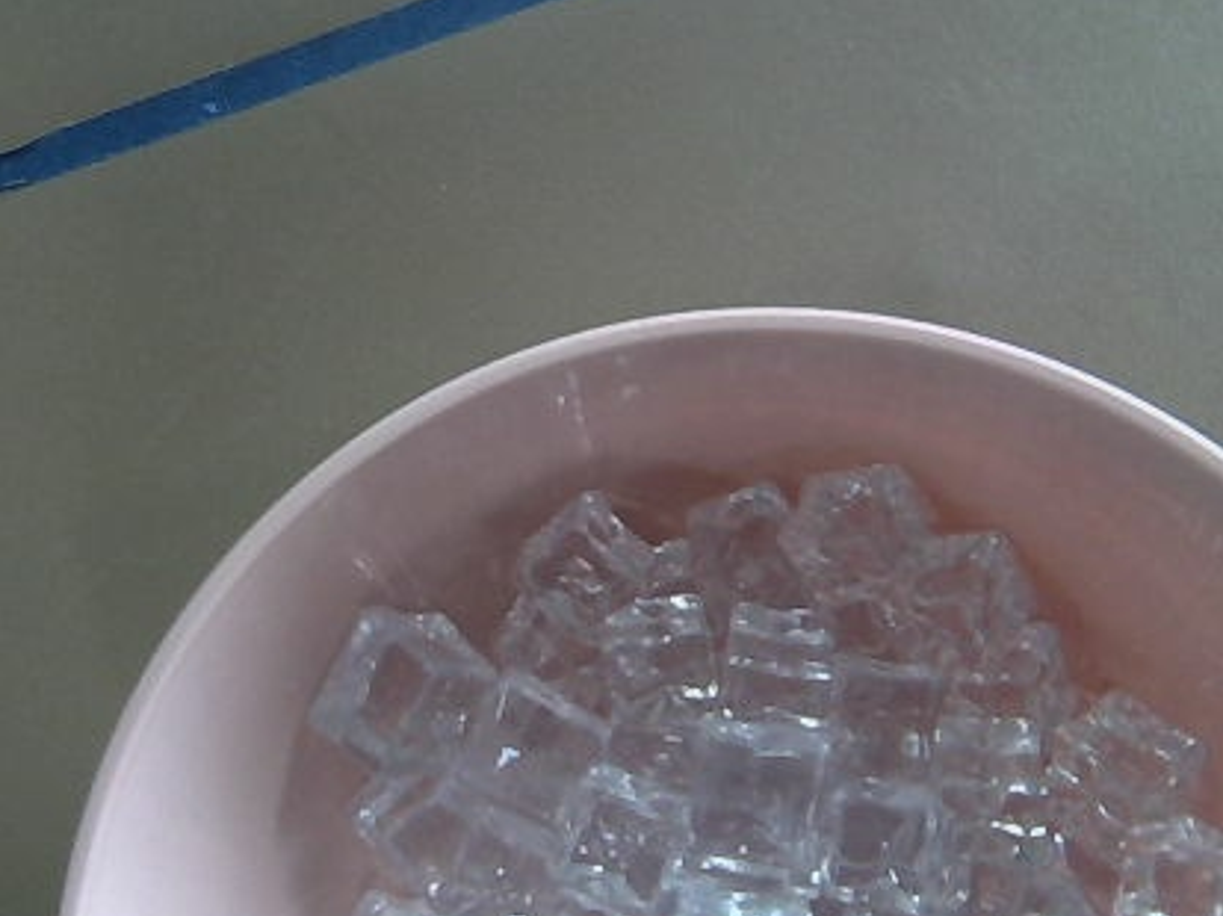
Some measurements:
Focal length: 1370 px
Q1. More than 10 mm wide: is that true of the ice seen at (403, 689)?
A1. yes

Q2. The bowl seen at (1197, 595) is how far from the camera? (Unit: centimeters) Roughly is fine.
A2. I'd estimate 21 cm.

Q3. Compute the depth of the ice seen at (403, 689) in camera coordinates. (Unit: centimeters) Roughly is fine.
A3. 25 cm from the camera.

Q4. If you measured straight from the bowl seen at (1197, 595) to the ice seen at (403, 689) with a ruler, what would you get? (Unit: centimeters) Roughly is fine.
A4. Best guess: 13 cm.

